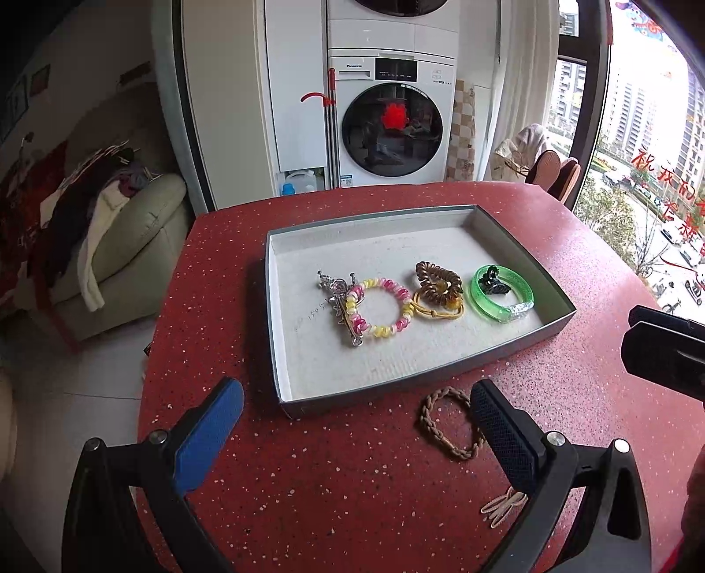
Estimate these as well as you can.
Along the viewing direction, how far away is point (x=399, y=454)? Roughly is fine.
Approx. 7 in
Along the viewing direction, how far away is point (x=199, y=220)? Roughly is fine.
Approx. 16 in
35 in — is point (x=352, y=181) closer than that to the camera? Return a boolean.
False
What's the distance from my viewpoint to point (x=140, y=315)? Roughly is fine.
Approx. 31 in
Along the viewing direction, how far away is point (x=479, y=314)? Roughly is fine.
Approx. 10 in
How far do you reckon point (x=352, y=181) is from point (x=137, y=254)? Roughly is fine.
Approx. 40 in
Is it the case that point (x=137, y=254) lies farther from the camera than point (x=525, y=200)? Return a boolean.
True
